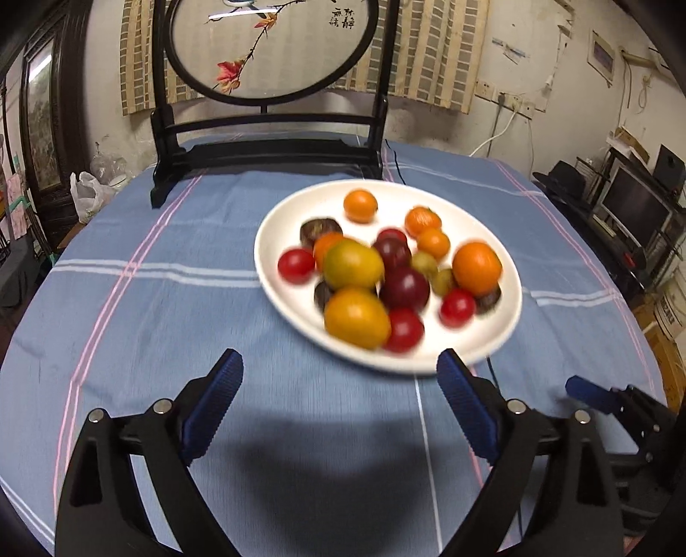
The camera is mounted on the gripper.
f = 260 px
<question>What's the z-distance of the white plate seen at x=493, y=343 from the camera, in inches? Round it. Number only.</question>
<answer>6</answer>
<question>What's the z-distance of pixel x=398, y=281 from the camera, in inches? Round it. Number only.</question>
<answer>7</answer>
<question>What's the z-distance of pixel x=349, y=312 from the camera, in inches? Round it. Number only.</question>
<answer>6</answer>
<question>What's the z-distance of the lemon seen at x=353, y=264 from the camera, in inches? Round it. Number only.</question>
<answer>7</answer>
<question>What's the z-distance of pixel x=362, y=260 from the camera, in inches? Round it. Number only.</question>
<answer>7</answer>
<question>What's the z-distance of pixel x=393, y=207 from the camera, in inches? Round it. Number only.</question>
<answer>13</answer>
